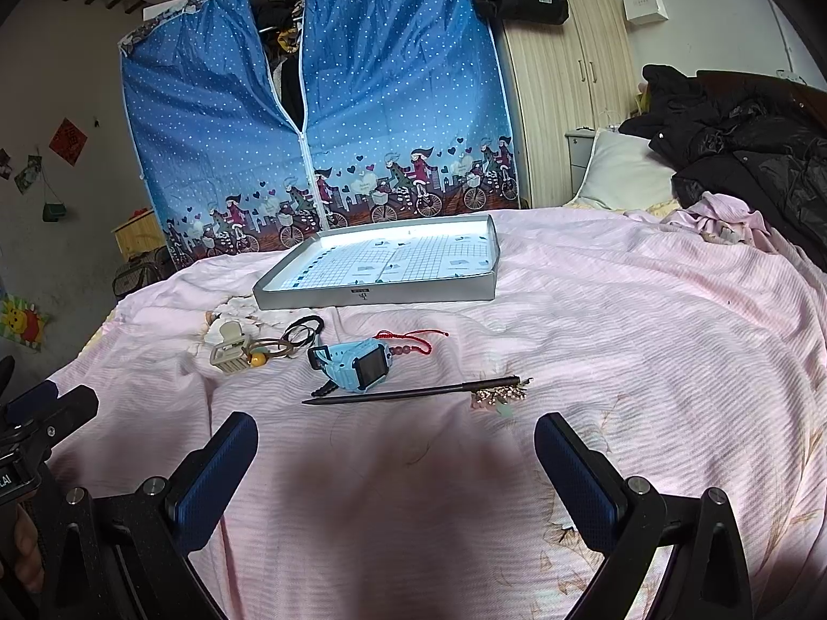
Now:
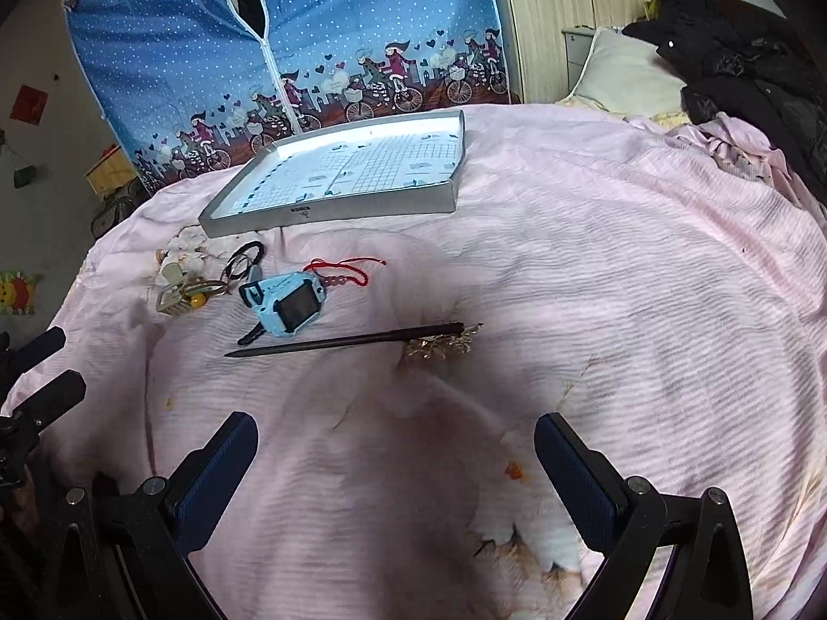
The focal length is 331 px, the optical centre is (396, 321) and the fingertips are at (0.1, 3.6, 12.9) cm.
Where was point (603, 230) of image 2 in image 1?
[615, 305]
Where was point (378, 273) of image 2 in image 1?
[441, 343]
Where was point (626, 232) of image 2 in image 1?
[633, 304]
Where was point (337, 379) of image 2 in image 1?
[417, 422]
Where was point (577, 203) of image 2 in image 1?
[593, 287]
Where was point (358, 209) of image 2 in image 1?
[411, 295]
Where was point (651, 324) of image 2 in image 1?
[661, 365]
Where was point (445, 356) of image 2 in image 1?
[506, 402]
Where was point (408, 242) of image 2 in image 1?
[463, 320]
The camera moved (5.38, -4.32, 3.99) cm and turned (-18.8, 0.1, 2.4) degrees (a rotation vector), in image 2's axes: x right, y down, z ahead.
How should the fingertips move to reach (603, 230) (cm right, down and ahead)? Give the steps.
Match in image 1: (615, 305)
Lens distortion: too large to triangulate
Depth by eye ≈ 23.5 cm
Right of the camera ≈ 17.7 cm
Down from the camera ≈ -7.8 cm
Offset = (right, down, depth) - fingertips = (17.7, -7.8, 23.5) - (0.1, 3.6, 12.9) = (17.6, -11.4, 10.6) cm
Between the fingers? no
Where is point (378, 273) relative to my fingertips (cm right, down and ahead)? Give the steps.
Match in image 1: (441, 343)
Lens distortion: small
With the camera's turn undone = (441, 343) rotated by (18.8, -0.1, -2.4) degrees = (440, 230)
Shift in x = 440 - 378 = 62 px
Pixels from centre = 440 - 396 = 44 px
Depth = (focal length · move right - pixels from centre · move ahead) / shift = (331 · 5.38 - 44 · 3.99) / 62 = (1780.78 - 175.56) / 62 = 1605.22 / 62 = 25.9 cm
Right of the camera = (x - centre x) · depth / focal length = (378 - 396) · 25.9 / 331 = -1.4 cm
Down from the camera = (y - centre y) · depth / focal length = (273 - 321) · 25.9 / 331 = -3.8 cm
Offset = (right, down, depth) - fingertips = (-1.4, -3.8, 25.9) - (0.1, 3.6, 12.9) = (-1.5, -7.4, 13.0) cm
Between the fingers? no
